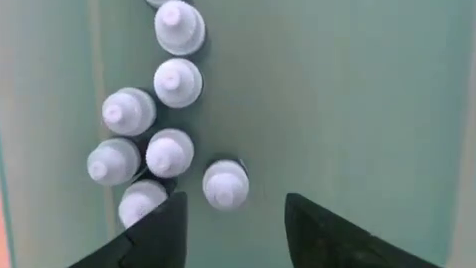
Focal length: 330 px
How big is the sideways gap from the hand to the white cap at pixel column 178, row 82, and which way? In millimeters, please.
left by 19
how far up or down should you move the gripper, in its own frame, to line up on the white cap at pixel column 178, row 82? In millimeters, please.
up by 43
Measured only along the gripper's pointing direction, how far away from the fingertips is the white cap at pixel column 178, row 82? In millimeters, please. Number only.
17
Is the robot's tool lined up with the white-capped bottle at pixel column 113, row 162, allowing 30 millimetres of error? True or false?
false
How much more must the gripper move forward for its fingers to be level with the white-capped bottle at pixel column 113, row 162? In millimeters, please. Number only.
9
